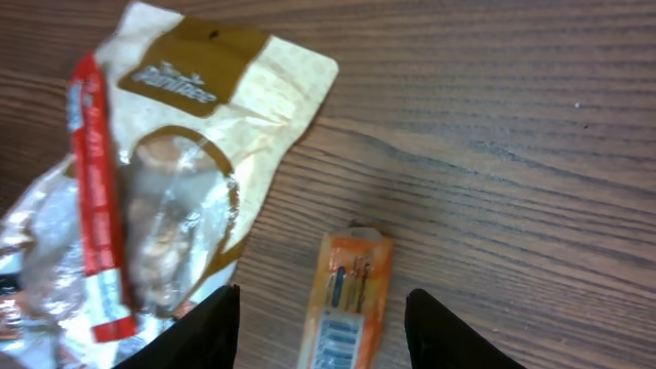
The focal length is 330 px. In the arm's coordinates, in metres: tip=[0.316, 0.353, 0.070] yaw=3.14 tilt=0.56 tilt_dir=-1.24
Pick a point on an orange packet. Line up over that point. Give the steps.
Orange packet: at (342, 332)
Going straight down, the gripper lands at: (339, 286)
Offset right in the image ~ 0.001 m
Offset up in the image ~ -0.016 m
Image right, in the arm's axes = (cos(yaw), sin(yaw)) = (cos(3.14), sin(3.14)) = (-1.000, 0.002)
Image up, in the arm's axes = (-sin(yaw), cos(yaw)) = (-0.002, -1.000)
Move = offset right * image right + offset up * image up = 0.001 * (-1.000, 0.002) + (-0.016) * (-0.002, -1.000) = (-0.001, 0.016) m
Goal = tip + move = (0.316, 0.353) + (-0.001, 0.016) = (0.315, 0.369) m
Length of the move = sqrt((-0.001)**2 + 0.016**2) = 0.016 m
Already lined up (within 0.02 m)? 0.016 < 0.02, so yes
